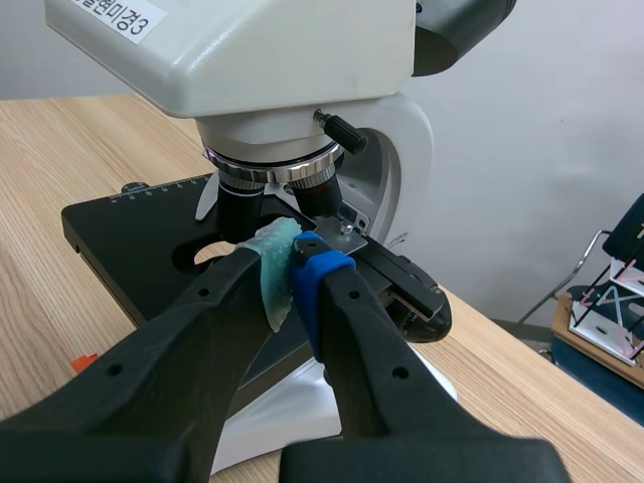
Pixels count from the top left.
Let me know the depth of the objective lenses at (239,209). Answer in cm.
Looks like 18.7 cm.
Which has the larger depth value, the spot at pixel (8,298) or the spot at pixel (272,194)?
The spot at pixel (8,298) lies farther out.
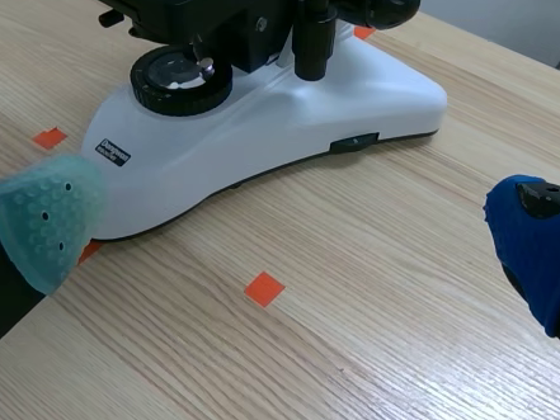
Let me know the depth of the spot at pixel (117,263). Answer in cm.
Looks like 33.8 cm.
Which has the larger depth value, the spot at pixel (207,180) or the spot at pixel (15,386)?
The spot at pixel (207,180) lies farther out.
